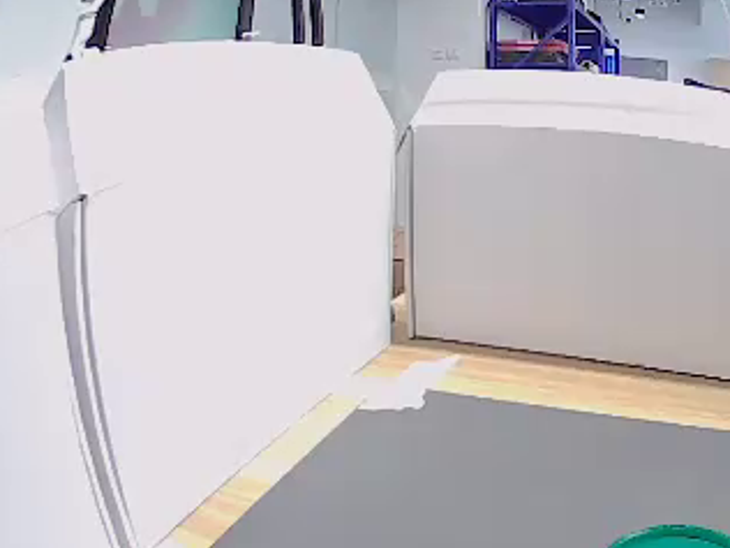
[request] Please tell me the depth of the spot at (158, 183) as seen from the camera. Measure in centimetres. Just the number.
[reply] 30.7
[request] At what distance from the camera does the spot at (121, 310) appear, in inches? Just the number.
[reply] 11.4
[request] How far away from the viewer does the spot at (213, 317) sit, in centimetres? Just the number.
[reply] 36.2
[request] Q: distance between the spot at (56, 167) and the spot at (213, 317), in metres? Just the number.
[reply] 0.157
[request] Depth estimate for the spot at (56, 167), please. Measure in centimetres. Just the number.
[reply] 24.2
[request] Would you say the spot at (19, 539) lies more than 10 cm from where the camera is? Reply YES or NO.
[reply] YES.
